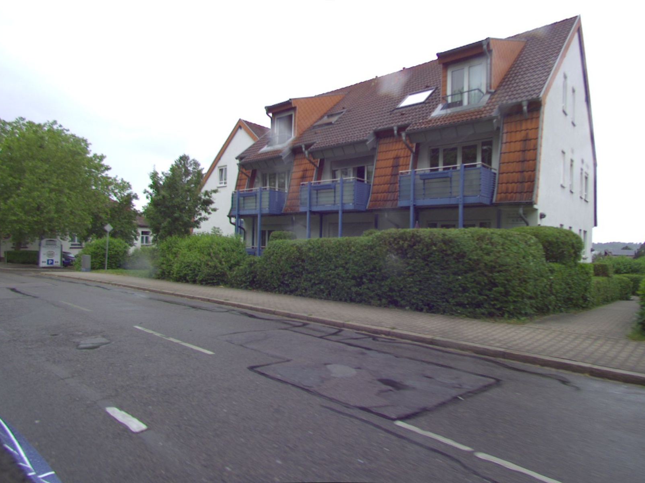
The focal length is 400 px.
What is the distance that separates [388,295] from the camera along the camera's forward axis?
33.4 feet

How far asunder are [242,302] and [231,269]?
4387mm

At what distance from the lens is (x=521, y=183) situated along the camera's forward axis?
12162 millimetres

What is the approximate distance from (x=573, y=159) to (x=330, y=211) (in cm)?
1038

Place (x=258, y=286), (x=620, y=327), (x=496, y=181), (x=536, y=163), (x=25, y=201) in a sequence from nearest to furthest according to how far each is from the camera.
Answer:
(x=620, y=327) < (x=536, y=163) < (x=496, y=181) < (x=258, y=286) < (x=25, y=201)

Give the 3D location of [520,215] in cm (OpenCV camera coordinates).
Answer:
(593, -76, 1190)

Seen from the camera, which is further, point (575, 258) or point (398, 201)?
point (398, 201)

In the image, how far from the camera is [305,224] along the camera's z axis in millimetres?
19186

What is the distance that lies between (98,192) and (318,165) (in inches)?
1085

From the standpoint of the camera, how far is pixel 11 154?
1362 inches

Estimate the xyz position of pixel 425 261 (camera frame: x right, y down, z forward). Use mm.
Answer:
(2488, 479, 9616)

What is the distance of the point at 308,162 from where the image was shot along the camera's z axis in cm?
1787

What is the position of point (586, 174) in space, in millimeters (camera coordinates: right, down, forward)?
(12898, -3209, 19296)

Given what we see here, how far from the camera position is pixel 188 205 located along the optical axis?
22.0m

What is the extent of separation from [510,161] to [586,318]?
17.1 feet

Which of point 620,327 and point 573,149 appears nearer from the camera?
point 620,327

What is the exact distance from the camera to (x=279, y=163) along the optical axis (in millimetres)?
19145

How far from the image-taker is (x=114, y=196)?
3797 cm

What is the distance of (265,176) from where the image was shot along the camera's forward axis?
71.6 ft

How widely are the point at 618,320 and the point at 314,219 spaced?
12.2 m

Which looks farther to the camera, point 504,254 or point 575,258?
point 575,258

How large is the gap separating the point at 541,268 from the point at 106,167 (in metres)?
42.8

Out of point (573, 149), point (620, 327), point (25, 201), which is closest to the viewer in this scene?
point (620, 327)
